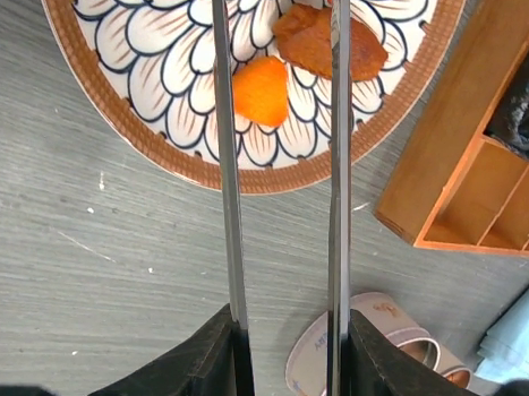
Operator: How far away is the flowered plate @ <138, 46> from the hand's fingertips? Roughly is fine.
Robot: About 13 cm.
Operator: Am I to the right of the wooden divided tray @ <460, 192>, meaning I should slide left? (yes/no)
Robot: no
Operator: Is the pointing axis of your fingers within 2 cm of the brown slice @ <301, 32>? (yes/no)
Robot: no
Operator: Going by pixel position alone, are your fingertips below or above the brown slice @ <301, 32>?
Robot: In the photo, the fingertips are below the brown slice @ <301, 32>.
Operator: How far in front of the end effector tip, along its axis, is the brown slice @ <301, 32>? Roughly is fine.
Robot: Estimated 14 cm.
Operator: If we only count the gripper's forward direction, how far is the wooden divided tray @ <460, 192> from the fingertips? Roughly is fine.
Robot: About 22 cm along the axis.
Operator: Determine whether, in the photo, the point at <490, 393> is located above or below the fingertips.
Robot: The point at <490, 393> appears below the fingertips in the photo.
